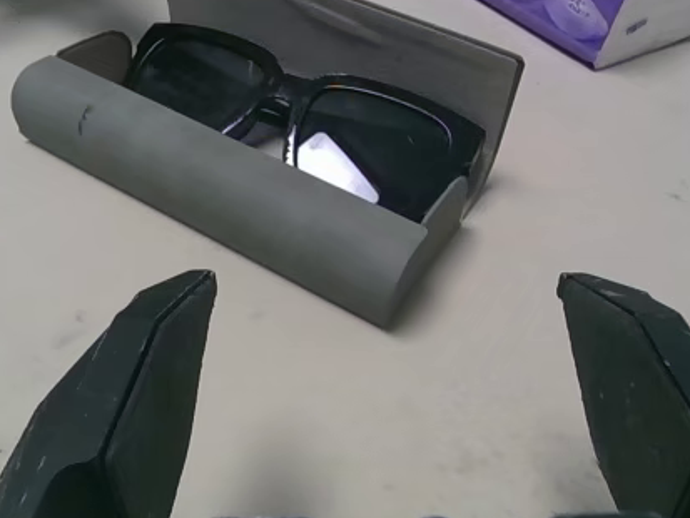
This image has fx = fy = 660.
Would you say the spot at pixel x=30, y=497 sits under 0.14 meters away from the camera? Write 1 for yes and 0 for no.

1

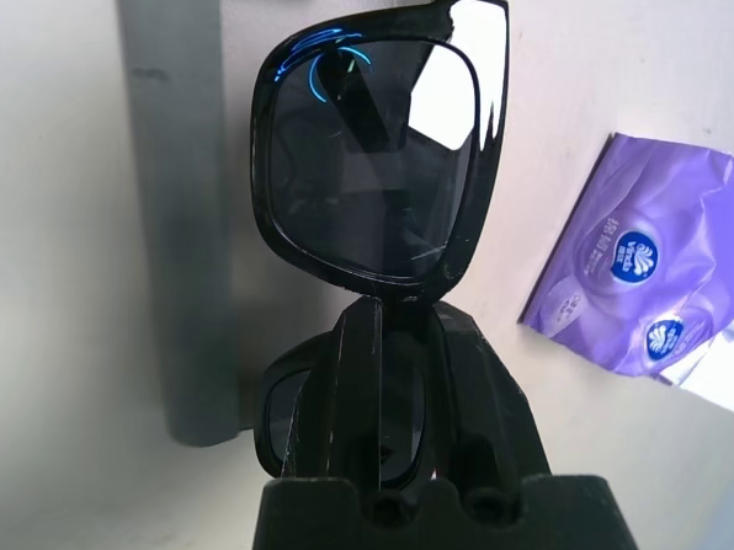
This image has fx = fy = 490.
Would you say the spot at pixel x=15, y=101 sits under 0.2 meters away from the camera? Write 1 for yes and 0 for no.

1

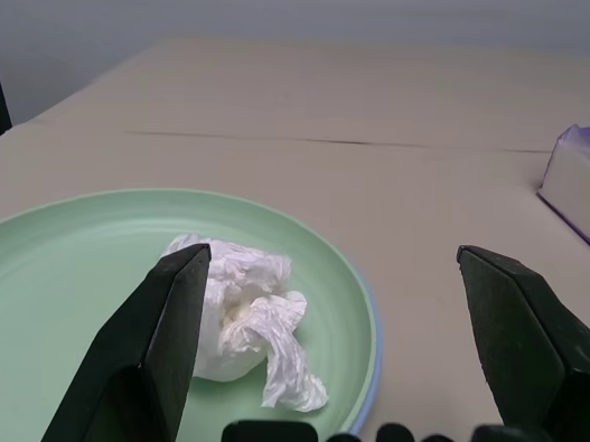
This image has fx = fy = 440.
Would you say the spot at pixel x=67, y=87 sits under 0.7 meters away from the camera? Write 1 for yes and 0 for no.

0

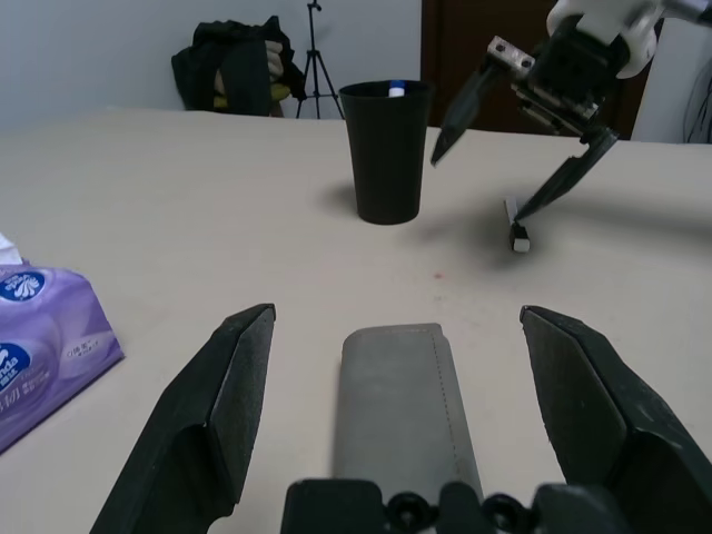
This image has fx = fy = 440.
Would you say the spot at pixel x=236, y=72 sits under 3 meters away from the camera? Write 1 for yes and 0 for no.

1

